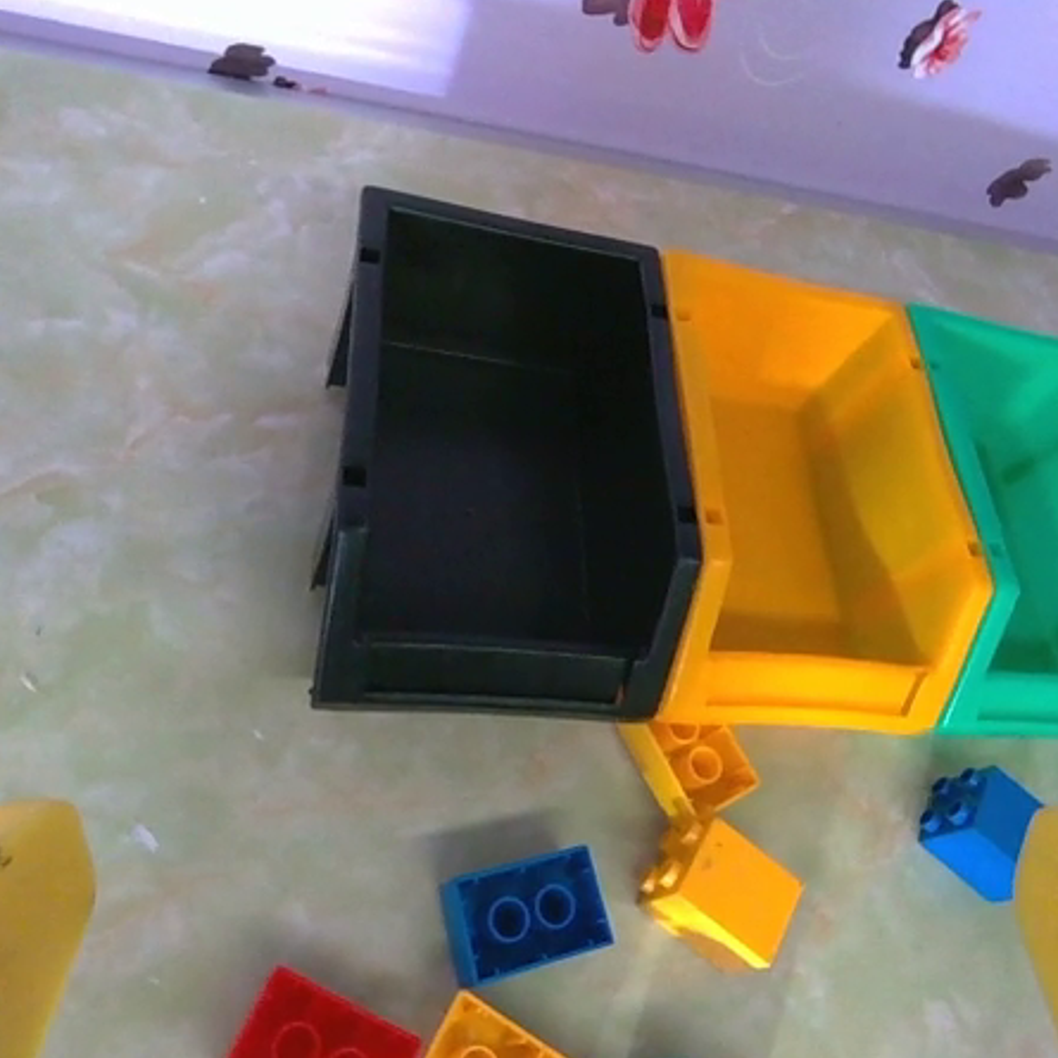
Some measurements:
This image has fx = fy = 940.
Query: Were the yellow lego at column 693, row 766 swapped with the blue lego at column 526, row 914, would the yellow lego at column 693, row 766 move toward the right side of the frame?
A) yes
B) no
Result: B)
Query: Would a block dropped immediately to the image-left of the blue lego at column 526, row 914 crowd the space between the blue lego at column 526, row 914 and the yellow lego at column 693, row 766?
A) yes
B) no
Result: B)
